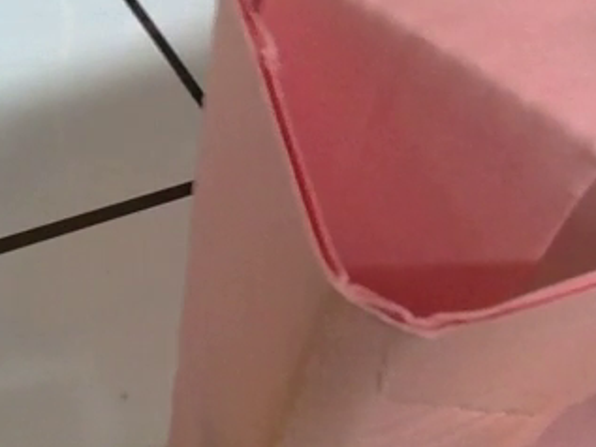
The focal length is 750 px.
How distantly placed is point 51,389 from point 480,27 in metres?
0.11

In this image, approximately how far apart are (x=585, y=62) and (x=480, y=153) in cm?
1.2

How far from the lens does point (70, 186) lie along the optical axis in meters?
0.17

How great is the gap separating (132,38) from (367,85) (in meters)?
0.16

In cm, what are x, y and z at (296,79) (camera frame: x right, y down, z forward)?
(0.0, -1.3, 6.8)

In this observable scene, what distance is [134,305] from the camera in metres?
0.16

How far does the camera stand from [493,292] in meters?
0.06

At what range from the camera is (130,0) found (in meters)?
0.22

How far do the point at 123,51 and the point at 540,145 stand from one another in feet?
0.56

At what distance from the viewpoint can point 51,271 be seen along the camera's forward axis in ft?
0.52

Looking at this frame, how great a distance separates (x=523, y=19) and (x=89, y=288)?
11.7 centimetres

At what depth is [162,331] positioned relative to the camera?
0.510 feet

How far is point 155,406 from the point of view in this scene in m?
0.14

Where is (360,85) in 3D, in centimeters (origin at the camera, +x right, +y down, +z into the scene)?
(0.5, -1.2, 6.4)

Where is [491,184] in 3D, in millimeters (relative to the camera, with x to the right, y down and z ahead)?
(15, -3, 59)

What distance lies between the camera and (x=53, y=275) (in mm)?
157

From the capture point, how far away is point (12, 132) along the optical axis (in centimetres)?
17.8
